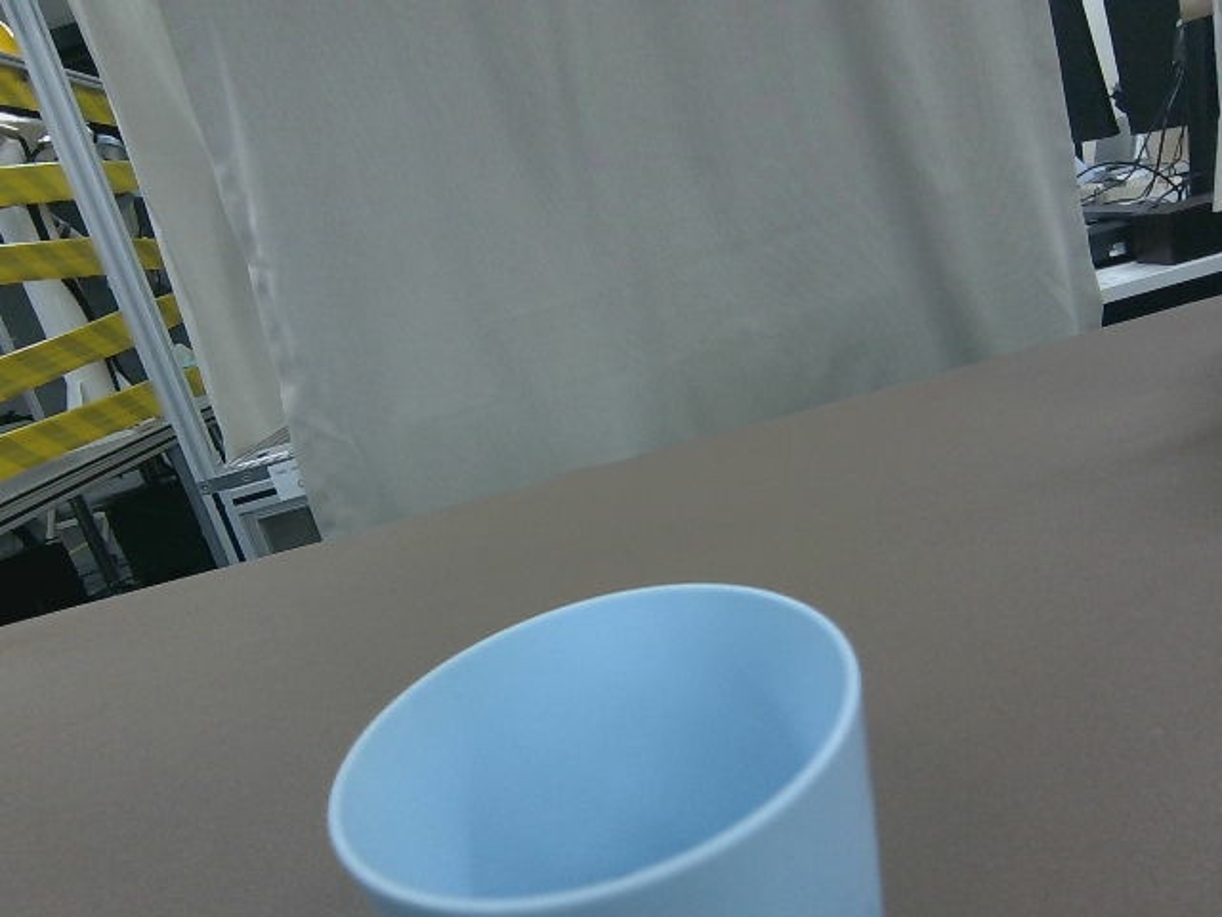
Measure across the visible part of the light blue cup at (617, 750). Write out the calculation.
Real size ≈ 8.1 cm
Endpoints: (352, 750), (863, 750)
Size in the image = 863 - 352 = 511 px
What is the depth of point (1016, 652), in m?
0.258
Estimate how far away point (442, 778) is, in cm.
15.7
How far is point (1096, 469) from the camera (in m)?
0.364
